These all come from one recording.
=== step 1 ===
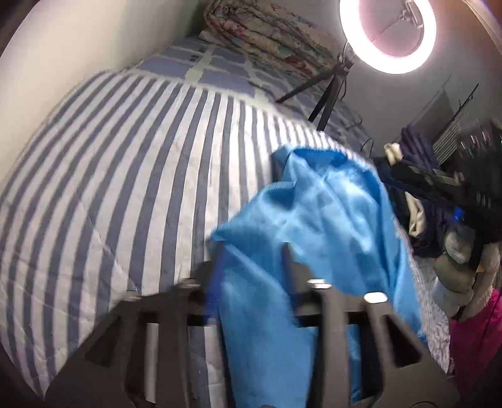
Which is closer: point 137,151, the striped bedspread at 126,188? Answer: The striped bedspread at 126,188.
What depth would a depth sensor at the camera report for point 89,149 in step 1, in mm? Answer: 133 mm.
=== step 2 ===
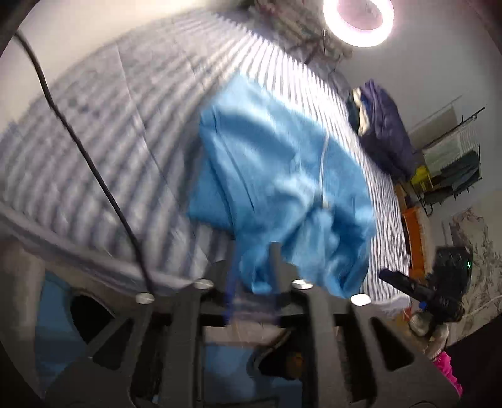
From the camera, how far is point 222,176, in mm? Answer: 189 mm.
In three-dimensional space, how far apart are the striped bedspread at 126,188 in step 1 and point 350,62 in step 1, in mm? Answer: 475 mm.
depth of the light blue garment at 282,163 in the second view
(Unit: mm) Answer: 237 mm.
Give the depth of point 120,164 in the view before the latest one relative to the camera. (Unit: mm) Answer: 143 mm.
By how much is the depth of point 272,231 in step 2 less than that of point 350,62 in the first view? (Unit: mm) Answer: 122 mm.
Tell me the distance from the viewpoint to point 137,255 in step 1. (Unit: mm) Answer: 111 mm.
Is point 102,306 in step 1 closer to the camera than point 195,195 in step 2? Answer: Yes.
